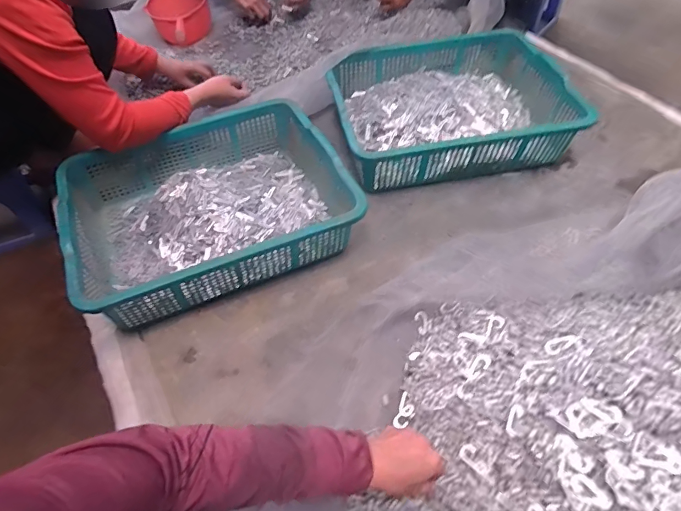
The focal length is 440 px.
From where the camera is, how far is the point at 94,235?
2.751 feet

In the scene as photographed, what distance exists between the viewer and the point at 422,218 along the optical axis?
2.865 feet

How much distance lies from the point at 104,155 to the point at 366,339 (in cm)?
62.8

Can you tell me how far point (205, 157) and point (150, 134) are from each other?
133 millimetres

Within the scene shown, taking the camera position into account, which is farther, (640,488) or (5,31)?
(5,31)

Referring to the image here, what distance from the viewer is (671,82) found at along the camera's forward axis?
4.518 feet

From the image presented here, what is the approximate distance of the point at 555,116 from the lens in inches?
37.85

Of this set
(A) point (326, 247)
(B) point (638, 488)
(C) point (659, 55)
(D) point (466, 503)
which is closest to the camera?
(B) point (638, 488)

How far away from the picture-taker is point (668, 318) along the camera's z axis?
2.132ft

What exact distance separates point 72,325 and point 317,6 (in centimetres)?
120.2

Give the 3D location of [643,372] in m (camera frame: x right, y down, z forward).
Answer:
(0.372, 0.145, 0.574)

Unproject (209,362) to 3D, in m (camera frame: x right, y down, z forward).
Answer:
(-0.209, 0.169, 0.688)

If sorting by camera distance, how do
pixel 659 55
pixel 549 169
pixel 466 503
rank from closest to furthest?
pixel 466 503 < pixel 549 169 < pixel 659 55

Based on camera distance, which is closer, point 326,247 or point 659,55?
point 326,247

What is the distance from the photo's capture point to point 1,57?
622 millimetres

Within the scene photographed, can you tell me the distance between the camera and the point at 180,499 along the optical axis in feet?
1.214

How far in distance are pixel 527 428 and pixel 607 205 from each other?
0.547 meters

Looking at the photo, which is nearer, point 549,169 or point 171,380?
point 171,380

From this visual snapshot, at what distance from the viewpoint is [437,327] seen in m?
0.714

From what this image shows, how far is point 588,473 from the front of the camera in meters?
0.523

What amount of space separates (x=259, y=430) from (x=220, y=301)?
1.151 feet

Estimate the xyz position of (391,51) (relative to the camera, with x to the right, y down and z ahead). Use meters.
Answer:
(0.116, -0.472, 1.021)
